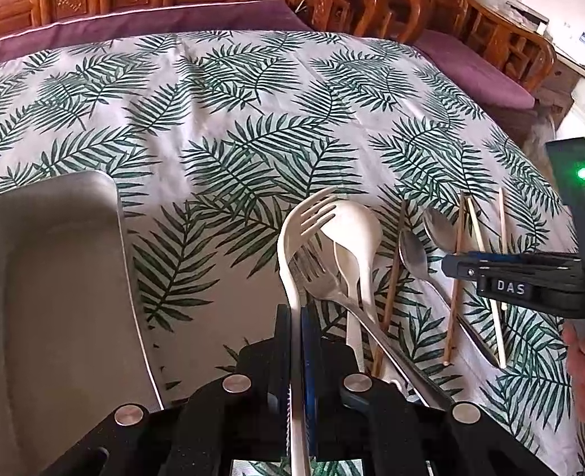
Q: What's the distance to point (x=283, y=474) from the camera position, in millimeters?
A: 170
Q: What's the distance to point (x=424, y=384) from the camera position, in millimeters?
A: 211
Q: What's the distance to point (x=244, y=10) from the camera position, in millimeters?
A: 910
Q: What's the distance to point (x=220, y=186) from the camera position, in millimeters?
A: 299
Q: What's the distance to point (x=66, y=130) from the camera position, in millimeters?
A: 311
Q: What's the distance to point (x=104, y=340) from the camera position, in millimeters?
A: 196
